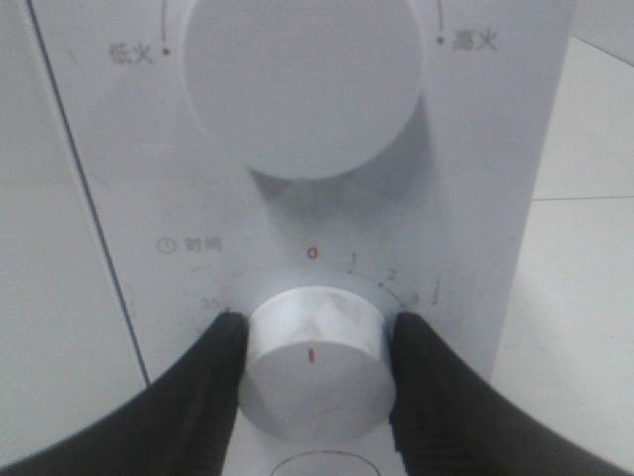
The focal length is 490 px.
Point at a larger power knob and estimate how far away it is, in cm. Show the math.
Location: (302, 83)
Edge pixels: (188, 90), (417, 90)
Apparent size = 417 − 188 = 229 px
Actual size ≈ 3.5 cm
Distance from the camera = focal length × actual size / apparent size = 490 × 3.5 / 229 = 7.5 cm
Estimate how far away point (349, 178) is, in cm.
10.1
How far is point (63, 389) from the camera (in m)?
0.14
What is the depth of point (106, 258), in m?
0.11
